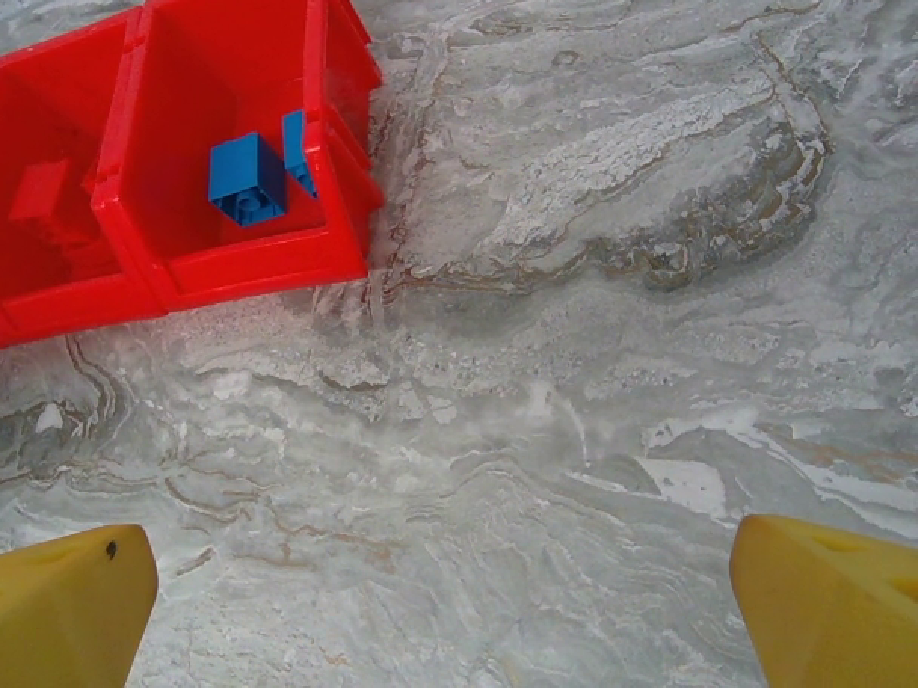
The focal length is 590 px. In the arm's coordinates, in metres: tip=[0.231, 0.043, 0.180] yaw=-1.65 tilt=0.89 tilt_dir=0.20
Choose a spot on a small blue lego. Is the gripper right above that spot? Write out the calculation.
Small blue lego: at (248, 190)
Going straight down, the gripper lands at: (577, 562)
Offset right in the picture ~ -0.157 m
Offset up in the picture ~ 0.198 m
Picture right, in the arm's axes = (cos(yaw), sin(yaw)) = (cos(-1.65), sin(-1.65)) = (-0.079, -0.997)
Picture up, in the arm's axes = (-sin(yaw), cos(yaw)) = (0.997, -0.079)
Move = offset right * picture right + offset up * picture up = -0.157 * (-0.079, -0.997) + 0.198 * (0.997, -0.079) = (0.210, 0.141) m
Target = tip + move = (0.231, 0.043) + (0.210, 0.141) = (0.441, 0.184) m
Length of the move = sqrt(0.210**2 + 0.141**2) = 0.253 m
Lined up (within 0.02 m)? 0.253 >= 0.02, so no
